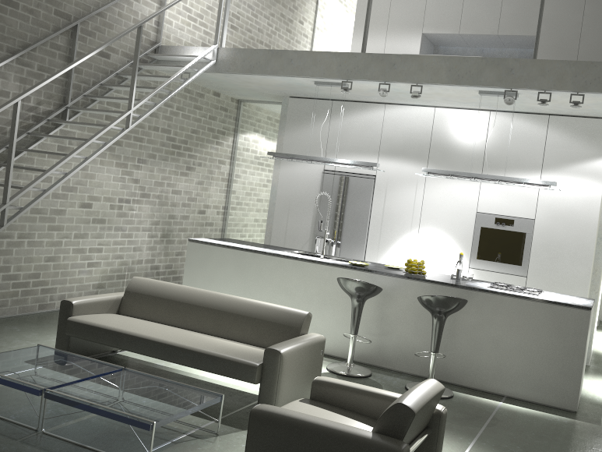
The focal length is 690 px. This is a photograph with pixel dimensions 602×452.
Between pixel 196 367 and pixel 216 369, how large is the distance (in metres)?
0.17

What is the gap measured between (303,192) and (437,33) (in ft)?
12.0

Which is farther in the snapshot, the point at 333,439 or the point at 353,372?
the point at 353,372

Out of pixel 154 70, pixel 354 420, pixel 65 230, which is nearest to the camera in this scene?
pixel 354 420

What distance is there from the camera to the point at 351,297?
667 cm

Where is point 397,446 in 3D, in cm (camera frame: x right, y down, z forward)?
(46, 104, 328)

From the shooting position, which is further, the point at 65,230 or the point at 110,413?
the point at 65,230

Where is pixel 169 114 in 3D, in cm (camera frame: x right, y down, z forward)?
(-175, -148, 923)

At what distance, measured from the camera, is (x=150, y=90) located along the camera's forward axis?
7.70 meters

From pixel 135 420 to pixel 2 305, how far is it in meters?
3.84

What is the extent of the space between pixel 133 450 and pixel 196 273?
12.8 ft

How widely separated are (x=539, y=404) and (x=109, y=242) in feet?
17.2

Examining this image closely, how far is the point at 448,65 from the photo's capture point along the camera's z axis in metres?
7.21

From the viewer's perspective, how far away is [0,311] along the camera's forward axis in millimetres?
7148

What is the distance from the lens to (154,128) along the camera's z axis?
898 centimetres

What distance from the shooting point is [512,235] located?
329 inches

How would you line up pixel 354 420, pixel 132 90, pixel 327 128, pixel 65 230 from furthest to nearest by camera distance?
pixel 327 128 → pixel 65 230 → pixel 132 90 → pixel 354 420

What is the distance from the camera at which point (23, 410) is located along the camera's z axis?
15.2ft

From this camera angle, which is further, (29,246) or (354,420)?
(29,246)

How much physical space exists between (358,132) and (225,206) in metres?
2.70

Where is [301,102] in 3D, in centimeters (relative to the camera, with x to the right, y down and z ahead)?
(1, -172, 957)

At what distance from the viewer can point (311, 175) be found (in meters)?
9.50

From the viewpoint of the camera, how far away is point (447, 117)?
871 cm
